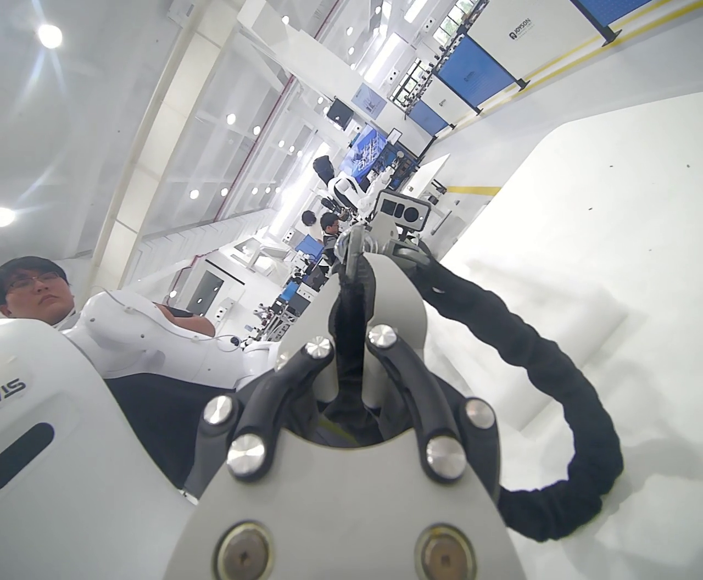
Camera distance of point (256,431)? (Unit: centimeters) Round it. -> 6 centimeters
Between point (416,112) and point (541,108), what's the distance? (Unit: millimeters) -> 3191 millimeters
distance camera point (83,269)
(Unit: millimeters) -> 4055 millimeters
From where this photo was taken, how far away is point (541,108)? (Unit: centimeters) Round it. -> 256 centimeters
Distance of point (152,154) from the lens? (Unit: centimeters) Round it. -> 383 centimeters
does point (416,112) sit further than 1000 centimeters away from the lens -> no
